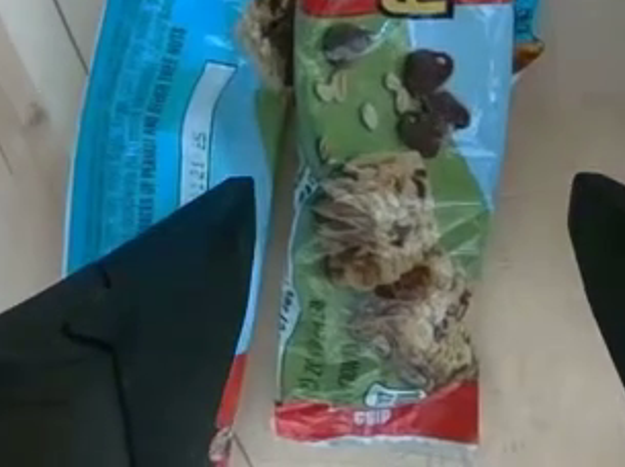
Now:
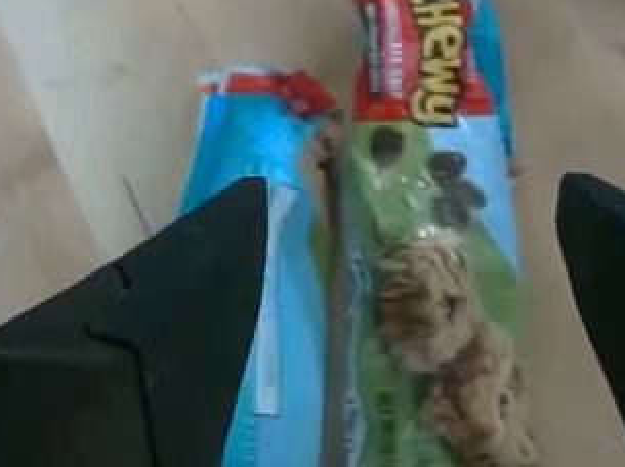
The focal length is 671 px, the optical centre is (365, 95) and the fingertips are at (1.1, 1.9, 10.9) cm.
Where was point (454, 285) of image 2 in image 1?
[407, 216]
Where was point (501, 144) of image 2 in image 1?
[509, 32]
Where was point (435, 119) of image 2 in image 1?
[417, 10]
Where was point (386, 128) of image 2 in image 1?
[342, 24]
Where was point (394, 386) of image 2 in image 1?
[327, 295]
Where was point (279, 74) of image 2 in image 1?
out of view
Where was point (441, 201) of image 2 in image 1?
[409, 116]
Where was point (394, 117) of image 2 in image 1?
[355, 13]
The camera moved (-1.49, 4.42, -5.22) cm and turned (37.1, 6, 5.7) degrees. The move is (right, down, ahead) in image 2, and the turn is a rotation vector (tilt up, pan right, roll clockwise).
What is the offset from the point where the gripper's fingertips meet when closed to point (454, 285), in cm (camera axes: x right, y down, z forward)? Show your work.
In image 1: (407, 216)
Lens distortion: small
Without the rotation = (407, 216) rotated by (-37.1, -6, -5.7) degrees = (383, 816)
Shift in y = 816 - 285 = 531 px
Pixels from centre = 816 - 95 = 721 px
Depth = (focal length · move down - pixels from centre · move ahead) / shift = (671 · 4.42 - 721 · (-5.22)) / 531 = (2965.82 - (-3763.62)) / 531 = 6729.44 / 531 = 12.7 cm
Right of the camera = (x - centre x) · depth / focal length = (454 - 365) · 12.7 / 671 = 1.7 cm
Down from the camera = (y - centre y) · depth / focal length = (285 - 95) · 12.7 / 671 = 3.6 cm
Offset = (right, down, depth) - fingertips = (1.7, 3.6, 12.7) - (1.1, 1.9, 10.9) = (0.6, 1.7, 1.8) cm
Between the fingers? no
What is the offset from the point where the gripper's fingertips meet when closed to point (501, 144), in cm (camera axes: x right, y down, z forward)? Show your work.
In image 1: (509, 32)
Lens distortion: small
Without the rotation = (509, 32) rotated by (-37.1, -6, -5.7) degrees = (468, 492)
Shift in y = 492 - 144 = 348 px
Pixels from centre = 492 - 95 = 397 px
Depth = (focal length · move down - pixels from centre · move ahead) / shift = (671 · 4.42 - 397 · (-5.22)) / 348 = (2965.82 - (-2072.34)) / 348 = 5038.16 / 348 = 14.5 cm
Right of the camera = (x - centre x) · depth / focal length = (501 - 365) · 14.5 / 671 = 2.9 cm
Down from the camera = (y - centre y) · depth / focal length = (144 - 95) · 14.5 / 671 = 1.1 cm
Offset = (right, down, depth) - fingertips = (2.9, 1.1, 14.5) - (1.1, 1.9, 10.9) = (1.8, -0.8, 3.6) cm
Between the fingers? no
